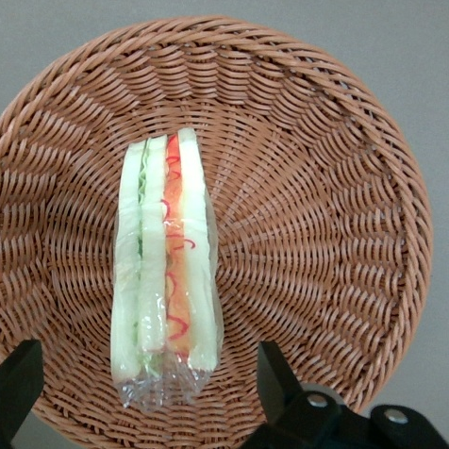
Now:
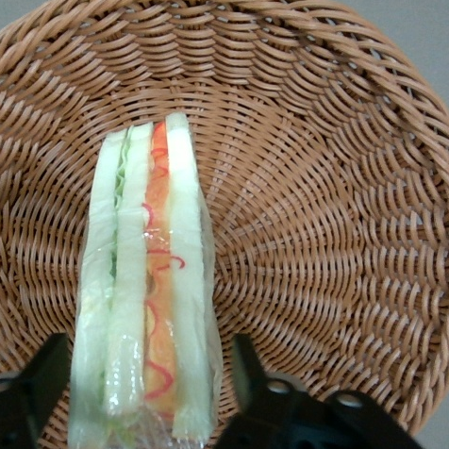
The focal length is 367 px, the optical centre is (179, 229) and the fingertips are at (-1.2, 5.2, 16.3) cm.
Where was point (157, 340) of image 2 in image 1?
[176, 299]
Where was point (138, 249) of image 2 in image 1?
[159, 234]
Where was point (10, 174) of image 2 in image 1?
[48, 176]
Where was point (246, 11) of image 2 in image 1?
[242, 51]
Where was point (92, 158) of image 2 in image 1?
[116, 164]
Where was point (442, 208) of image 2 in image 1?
[398, 206]
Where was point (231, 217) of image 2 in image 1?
[230, 213]
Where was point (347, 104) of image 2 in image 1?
[323, 122]
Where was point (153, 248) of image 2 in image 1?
[170, 233]
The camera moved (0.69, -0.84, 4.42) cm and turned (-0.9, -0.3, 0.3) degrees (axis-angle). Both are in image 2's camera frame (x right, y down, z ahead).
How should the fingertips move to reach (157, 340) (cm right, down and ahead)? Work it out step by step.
Same point in image 1: (176, 299)
Lens distortion: small
With the camera's turn undone = (176, 299) rotated by (0.9, 0.3, -0.3) degrees = (178, 293)
Shift in y = 293 - 340 = -47 px
Pixels from centre = 293 - 229 = 64 px
Depth = (focal length · move down - pixels from centre · move ahead) / shift = (367 · (-0.84) - 64 · 4.42) / (-47) = (-308.28 - 282.88) / (-47) = -591.16 / (-47) = 12.6 cm
Right of the camera = (x - centre x) · depth / focal length = (157 - 179) · 12.6 / 367 = -0.8 cm
Down from the camera = (y - centre y) · depth / focal length = (340 - 229) · 12.6 / 367 = 3.8 cm
Offset = (right, down, depth) - fingertips = (-0.8, 3.8, 12.6) - (-1.2, 5.2, 16.3) = (0.4, -1.4, -3.7) cm
If I closed now, would that point be between the fingertips? no
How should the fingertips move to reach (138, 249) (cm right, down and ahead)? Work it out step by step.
Same point in image 1: (159, 234)
Lens distortion: small
With the camera's turn undone = (159, 234) rotated by (0.9, 0.3, -0.3) degrees = (161, 228)
Shift in x = 161 - 138 = 23 px
Pixels from centre = 161 - 179 = -18 px
Depth = (focal length · move right - pixels from centre · move ahead) / shift = (367 · 0.69 - (-18) · 4.42) / 23 = (253.23 - (-79.56)) / 23 = 332.79 / 23 = 14.5 cm
Right of the camera = (x - centre x) · depth / focal length = (138 - 179) · 14.5 / 367 = -1.6 cm
Down from the camera = (y - centre y) · depth / focal length = (249 - 229) · 14.5 / 367 = 0.8 cm
Offset = (right, down, depth) - fingertips = (-1.6, 0.8, 14.5) - (-1.2, 5.2, 16.3) = (-0.4, -4.4, -1.8) cm
If I closed now, would that point be between the fingertips? no
